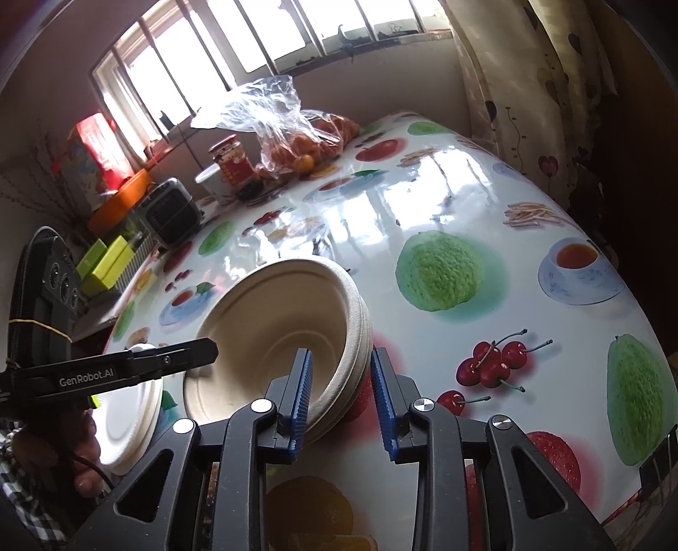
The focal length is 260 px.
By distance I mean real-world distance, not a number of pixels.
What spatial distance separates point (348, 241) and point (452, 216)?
0.365ft

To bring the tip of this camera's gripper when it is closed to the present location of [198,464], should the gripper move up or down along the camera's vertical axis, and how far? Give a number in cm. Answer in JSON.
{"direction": "down", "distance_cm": 1.6}

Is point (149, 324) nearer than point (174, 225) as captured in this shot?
Yes

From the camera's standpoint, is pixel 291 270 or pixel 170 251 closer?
pixel 291 270

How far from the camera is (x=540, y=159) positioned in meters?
0.330

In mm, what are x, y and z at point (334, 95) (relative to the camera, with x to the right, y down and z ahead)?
(-9, -505, 547)

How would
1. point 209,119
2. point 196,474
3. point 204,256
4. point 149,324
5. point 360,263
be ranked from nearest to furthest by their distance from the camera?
1. point 196,474
2. point 360,263
3. point 149,324
4. point 204,256
5. point 209,119

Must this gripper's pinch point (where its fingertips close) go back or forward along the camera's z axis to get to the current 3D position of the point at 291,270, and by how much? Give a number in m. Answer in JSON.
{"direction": "forward", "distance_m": 0.049}

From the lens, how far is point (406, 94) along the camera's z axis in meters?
0.536

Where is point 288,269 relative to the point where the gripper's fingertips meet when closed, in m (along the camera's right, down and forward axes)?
(-0.035, -0.050, 0.049)

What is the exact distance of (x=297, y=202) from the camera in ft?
1.265

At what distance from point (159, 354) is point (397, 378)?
0.451 ft

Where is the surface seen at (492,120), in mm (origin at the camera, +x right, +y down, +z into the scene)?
(291, -317, 352)

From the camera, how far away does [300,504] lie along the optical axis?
0.121 m

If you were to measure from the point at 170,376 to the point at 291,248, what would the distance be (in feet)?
0.689

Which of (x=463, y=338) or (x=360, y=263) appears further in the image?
(x=360, y=263)

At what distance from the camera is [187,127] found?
59.9 cm

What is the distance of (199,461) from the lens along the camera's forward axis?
59 mm

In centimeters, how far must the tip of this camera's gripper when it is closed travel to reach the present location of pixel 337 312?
3.8

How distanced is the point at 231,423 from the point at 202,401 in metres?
0.093

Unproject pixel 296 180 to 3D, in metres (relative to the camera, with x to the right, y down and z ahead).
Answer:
(-0.078, -0.202, 0.458)

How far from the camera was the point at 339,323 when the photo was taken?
0.530 feet

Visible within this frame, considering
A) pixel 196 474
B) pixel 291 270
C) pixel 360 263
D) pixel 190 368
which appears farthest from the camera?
pixel 360 263

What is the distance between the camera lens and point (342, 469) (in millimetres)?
131

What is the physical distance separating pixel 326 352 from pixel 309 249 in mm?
149

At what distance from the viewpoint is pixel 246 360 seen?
0.185 metres

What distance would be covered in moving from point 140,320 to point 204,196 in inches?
21.49
